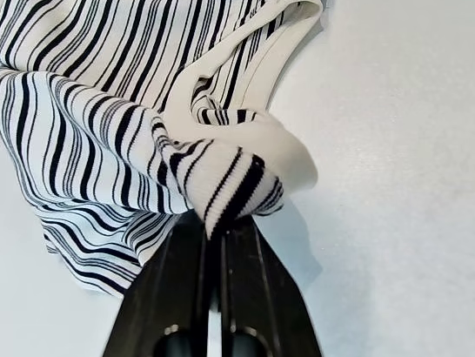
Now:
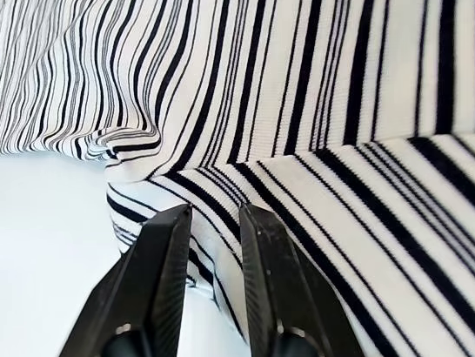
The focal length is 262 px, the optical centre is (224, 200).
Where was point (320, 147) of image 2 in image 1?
moved
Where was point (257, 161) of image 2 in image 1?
hidden
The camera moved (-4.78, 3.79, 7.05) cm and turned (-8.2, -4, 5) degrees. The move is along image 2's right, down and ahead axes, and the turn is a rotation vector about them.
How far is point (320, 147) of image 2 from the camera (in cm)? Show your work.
Same point in image 1: it moved, so can't triangulate
Depth by eye ≈ 9.8 cm
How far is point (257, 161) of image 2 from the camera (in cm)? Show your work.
Same point in image 1: hidden, so can't triangulate
Depth by eye ≈ 10.4 cm
